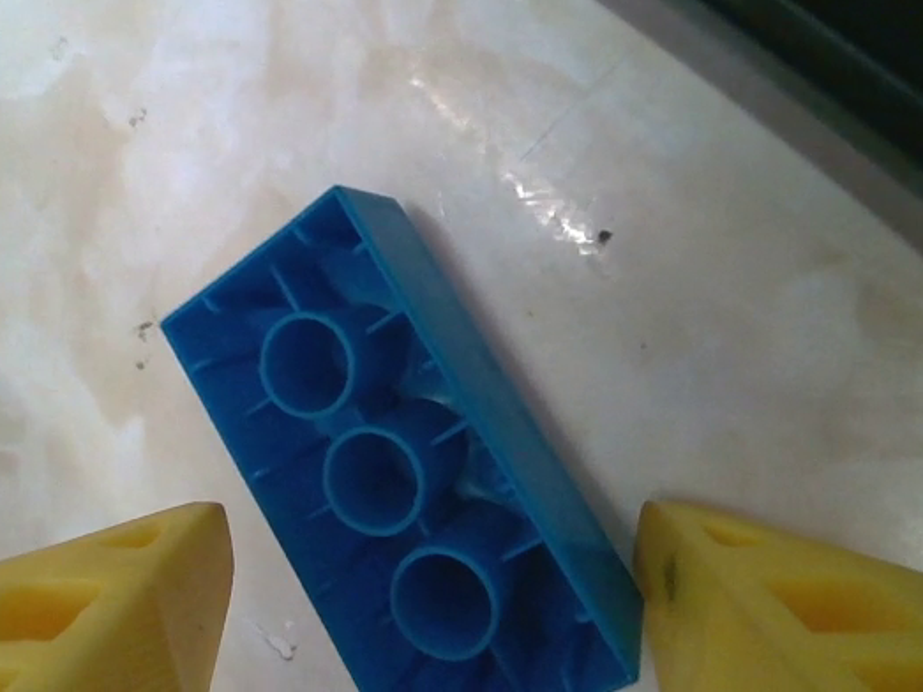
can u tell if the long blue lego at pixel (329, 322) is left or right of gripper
Easy: left.

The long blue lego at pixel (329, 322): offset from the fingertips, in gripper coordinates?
The gripper should go 13 mm left, 29 mm up and 8 mm forward.

